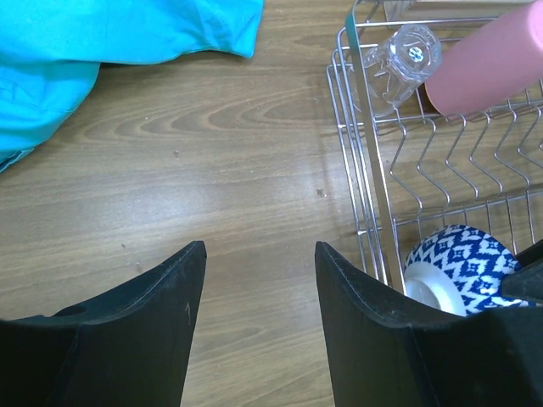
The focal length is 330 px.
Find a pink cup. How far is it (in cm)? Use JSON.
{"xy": [496, 61], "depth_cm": 28.2}
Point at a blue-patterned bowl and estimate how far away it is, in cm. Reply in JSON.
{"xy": [461, 252], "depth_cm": 27.1}
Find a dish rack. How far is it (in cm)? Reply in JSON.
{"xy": [425, 171], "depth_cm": 38.3}
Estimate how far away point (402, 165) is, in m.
0.376
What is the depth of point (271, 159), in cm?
34.1
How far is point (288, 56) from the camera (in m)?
0.351
